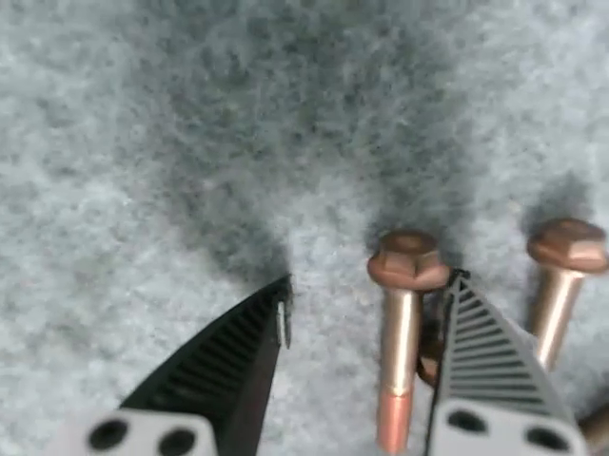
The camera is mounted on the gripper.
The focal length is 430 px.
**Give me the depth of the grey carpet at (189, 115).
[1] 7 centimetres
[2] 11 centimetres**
[2]

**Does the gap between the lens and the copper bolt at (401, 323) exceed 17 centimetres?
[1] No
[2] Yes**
[1]

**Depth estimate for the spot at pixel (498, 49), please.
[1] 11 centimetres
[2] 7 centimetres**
[1]

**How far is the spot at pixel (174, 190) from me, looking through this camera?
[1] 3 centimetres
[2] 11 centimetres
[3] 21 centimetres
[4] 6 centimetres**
[2]

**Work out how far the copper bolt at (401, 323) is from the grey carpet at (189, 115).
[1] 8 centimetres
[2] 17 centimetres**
[1]

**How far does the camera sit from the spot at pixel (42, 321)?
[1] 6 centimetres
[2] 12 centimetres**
[2]

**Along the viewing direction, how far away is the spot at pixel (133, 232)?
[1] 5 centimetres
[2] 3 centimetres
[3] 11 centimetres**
[3]

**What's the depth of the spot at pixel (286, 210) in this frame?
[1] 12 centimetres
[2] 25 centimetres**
[1]

